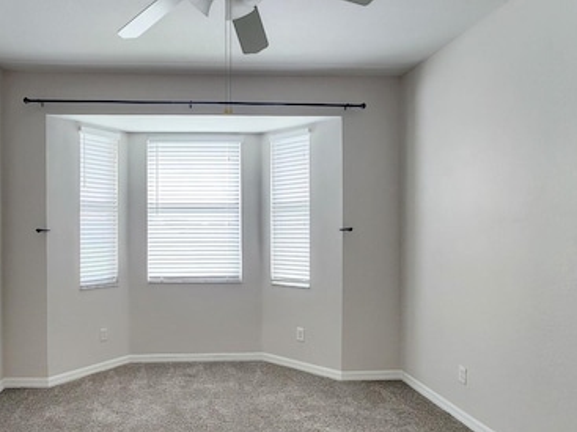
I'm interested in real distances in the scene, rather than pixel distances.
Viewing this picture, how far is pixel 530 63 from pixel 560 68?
21cm

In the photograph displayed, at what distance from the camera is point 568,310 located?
2395 mm

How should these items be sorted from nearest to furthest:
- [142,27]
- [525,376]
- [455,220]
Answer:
[142,27] → [525,376] → [455,220]

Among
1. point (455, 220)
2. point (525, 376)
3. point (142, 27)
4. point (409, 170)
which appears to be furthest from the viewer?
point (409, 170)

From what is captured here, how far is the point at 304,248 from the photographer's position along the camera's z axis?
13.7ft

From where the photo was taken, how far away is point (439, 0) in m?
2.78

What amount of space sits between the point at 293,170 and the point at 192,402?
7.24ft

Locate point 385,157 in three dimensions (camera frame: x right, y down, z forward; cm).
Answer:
(78, -48, 404)

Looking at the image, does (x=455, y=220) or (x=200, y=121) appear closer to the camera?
(x=455, y=220)

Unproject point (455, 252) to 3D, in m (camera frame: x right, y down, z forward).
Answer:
(1.09, 0.25, 3.28)

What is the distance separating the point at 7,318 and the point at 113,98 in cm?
197

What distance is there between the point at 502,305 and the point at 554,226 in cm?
57

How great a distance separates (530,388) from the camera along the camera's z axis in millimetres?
2609

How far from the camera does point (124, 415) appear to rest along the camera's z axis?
289 centimetres

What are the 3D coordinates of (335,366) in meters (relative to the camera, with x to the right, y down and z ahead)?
(0.38, 1.28, 3.91)

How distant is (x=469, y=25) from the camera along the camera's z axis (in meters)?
3.15

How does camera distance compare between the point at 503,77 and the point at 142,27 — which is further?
the point at 503,77

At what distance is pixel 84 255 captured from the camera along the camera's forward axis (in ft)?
12.3

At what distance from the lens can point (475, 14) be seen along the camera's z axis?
2.99 metres

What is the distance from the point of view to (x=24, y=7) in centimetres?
245

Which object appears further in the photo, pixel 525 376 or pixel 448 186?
pixel 448 186

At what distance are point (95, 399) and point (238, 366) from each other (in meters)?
1.33

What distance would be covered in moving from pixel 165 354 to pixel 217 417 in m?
1.33
